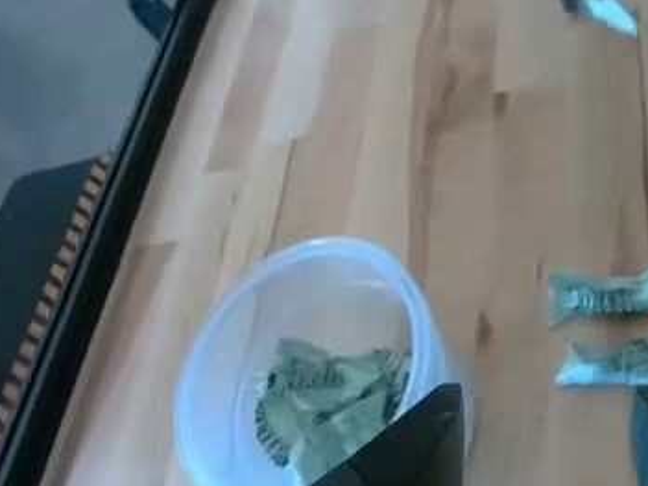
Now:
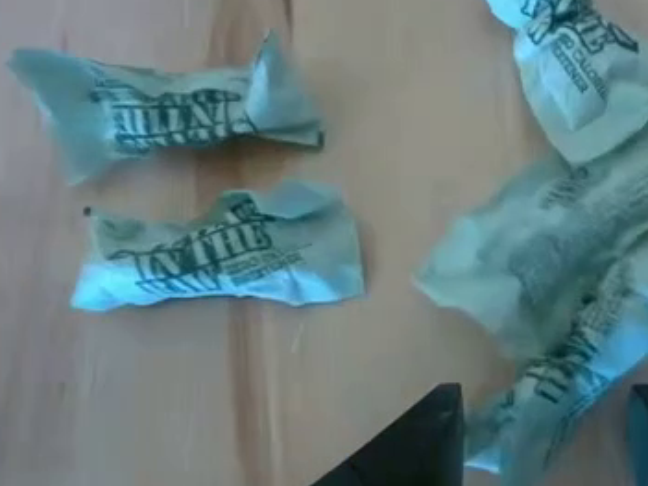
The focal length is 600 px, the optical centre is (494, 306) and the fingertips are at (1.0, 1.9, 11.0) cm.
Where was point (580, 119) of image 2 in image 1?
out of view
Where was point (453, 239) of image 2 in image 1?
out of view
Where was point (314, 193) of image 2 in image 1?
out of view
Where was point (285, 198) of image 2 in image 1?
out of view
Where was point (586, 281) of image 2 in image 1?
out of view
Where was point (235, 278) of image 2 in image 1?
[637, 376]
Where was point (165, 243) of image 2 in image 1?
[603, 356]
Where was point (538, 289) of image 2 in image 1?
out of view
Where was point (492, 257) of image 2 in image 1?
out of view
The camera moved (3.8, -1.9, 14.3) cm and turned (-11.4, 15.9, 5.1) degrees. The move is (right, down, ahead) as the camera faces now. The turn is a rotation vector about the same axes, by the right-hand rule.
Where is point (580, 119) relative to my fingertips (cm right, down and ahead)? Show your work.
Match in image 1: out of view, so can't triangulate
Depth ≈ 11.5 cm
Right of the camera = (x - centre x) · depth / focal length = (580 - 494) · 11.5 / 600 = 1.6 cm
Down from the camera = (y - centre y) · depth / focal length = (119 - 306) · 11.5 / 600 = -3.6 cm
Offset = (right, down, depth) - fingertips = (1.6, -3.6, 11.5) - (1.0, 1.9, 11.0) = (0.6, -5.5, 0.5) cm
If I closed now, would that point be between the fingertips? no
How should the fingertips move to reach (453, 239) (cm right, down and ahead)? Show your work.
Match in image 1: out of view, so can't triangulate
Depth ≈ 10.9 cm
Right of the camera = (x - centre x) · depth / focal length = (453 - 494) · 10.9 / 600 = -0.7 cm
Down from the camera = (y - centre y) · depth / focal length = (239 - 306) · 10.9 / 600 = -1.2 cm
Offset = (right, down, depth) - fingertips = (-0.7, -1.2, 10.9) - (1.0, 1.9, 11.0) = (-1.7, -3.1, -0.1) cm
If I closed now, would that point be between the fingertips? no
